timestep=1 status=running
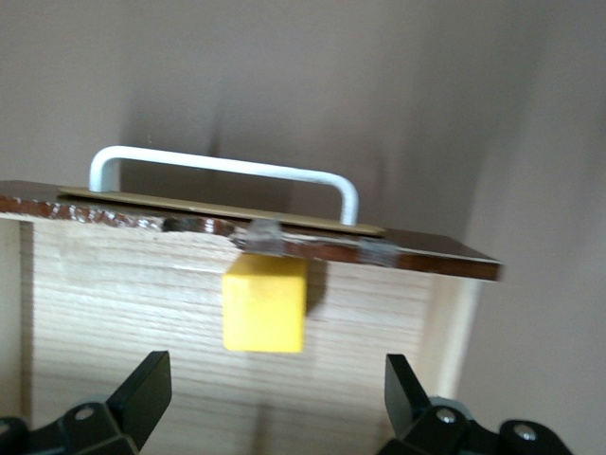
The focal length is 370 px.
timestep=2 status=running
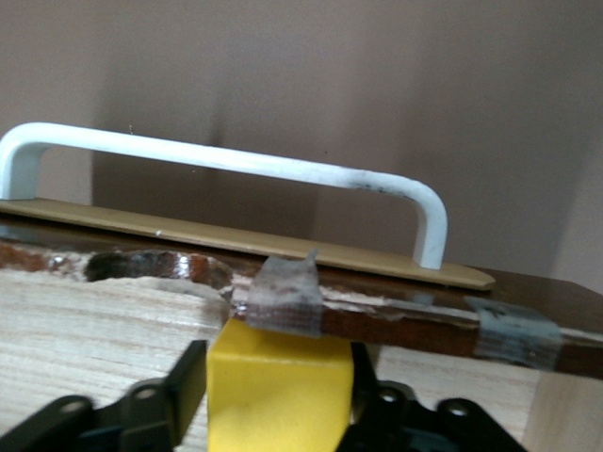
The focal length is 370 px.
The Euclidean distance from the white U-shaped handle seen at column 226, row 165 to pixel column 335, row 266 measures five centimetres.
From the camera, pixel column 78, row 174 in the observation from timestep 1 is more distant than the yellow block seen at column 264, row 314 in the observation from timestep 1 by sixteen centimetres.
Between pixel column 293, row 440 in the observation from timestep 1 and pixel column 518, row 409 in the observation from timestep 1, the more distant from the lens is pixel column 518, row 409 in the observation from timestep 1.
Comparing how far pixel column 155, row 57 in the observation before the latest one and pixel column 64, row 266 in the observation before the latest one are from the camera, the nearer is pixel column 64, row 266 in the observation before the latest one.
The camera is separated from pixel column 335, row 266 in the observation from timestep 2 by twelve centimetres.
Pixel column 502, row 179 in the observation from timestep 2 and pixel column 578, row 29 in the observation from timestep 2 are ten centimetres apart.
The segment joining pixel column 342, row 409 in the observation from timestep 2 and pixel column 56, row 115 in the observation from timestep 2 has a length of twenty-nine centimetres.
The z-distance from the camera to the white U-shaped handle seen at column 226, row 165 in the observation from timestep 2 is thirteen centimetres.
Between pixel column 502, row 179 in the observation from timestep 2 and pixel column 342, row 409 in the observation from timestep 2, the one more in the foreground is pixel column 342, row 409 in the observation from timestep 2.
